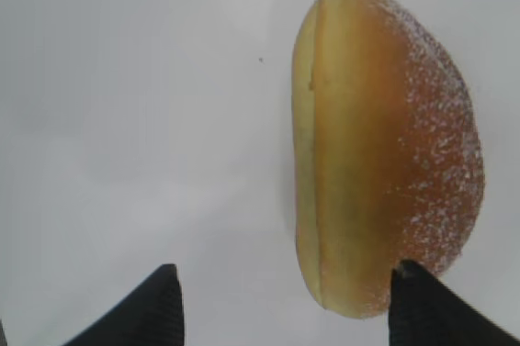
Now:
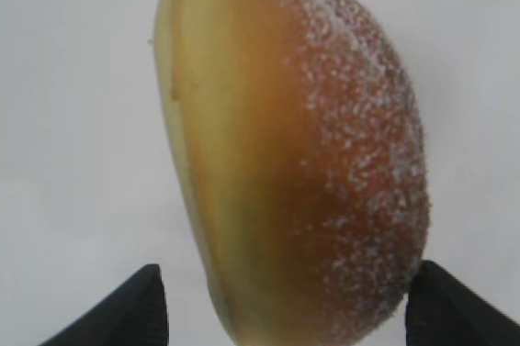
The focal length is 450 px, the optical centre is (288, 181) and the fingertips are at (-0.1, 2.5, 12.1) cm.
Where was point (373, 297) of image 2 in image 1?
[437, 251]
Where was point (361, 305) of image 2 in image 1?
[427, 256]
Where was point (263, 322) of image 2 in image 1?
[347, 269]
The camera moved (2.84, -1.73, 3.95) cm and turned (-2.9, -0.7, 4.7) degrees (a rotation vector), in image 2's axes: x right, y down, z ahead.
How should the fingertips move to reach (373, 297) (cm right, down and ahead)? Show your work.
Match in image 1: (437, 251)
Lens distortion: small
Corrected for the turn = (437, 251) rotated by (2.9, 0.7, -4.7) degrees = (447, 215)
Parallax in y = 215 − 297 = -82 px
Pixels from centre = 215 − 181 = 34 px
Depth = (focal length × move down − pixels from centre × move ahead) / parallax = (450 × (-1.73) − 34 × 3.95) / (-82) = (-778.5 − 134.3) / (-82) = -912.8 / (-82) = 11.1 cm
Right of the camera = (x − centre x) × depth / focal length = (373 − 288) × 11.1 / 450 = 2.1 cm
Down from the camera = (y − centre y) × depth / focal length = (297 − 181) × 11.1 / 450 = 2.9 cm
From the fingertips = (right, down, depth) − fingertips = (2.1, 2.9, 11.1) − (-0.1, 2.5, 12.1) = (2.2, 0.4, -1.0) cm
Between the fingers? maybe
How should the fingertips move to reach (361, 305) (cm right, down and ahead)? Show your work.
Match in image 1: (427, 256)
Lens distortion: small
Corrected for the turn = (427, 256) rotated by (2.9, 0.7, -4.7) degrees = (437, 221)
Parallax in y = 221 − 305 = -84 px
Pixels from centre = 221 − 181 = 40 px
Depth = (focal length × move down − pixels from centre × move ahead) / parallax = (450 × (-1.73) − 40 × 3.95) / (-84) = (-778.5 − 158) / (-84) = -936.5 / (-84) = 11.1 cm
Right of the camera = (x − centre x) × depth / focal length = (361 − 288) × 11.1 / 450 = 1.8 cm
Down from the camera = (y − centre y) × depth / focal length = (305 − 181) × 11.1 / 450 = 3.1 cm
From the fingertips = (right, down, depth) − fingertips = (1.8, 3.1, 11.1) − (-0.1, 2.5, 12.1) = (1.9, 0.6, -1.0) cm
Between the fingers? yes
